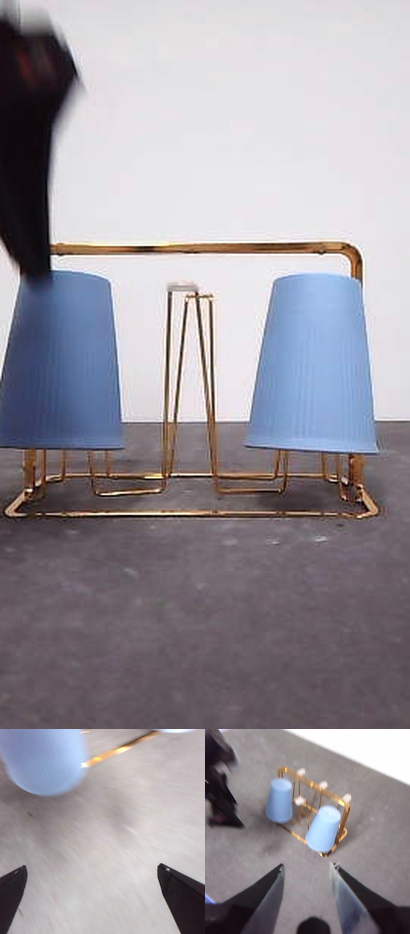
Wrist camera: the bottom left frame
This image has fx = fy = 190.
> Q: lateral offset of the gold rack bar at column 119, row 750 from the end effector's fingertips.
A) left by 4 centimeters
B) right by 4 centimeters
B
> wrist camera: gripper needs up or down to point at the gold rack bar at column 119, row 750?
A) up
B) down
A
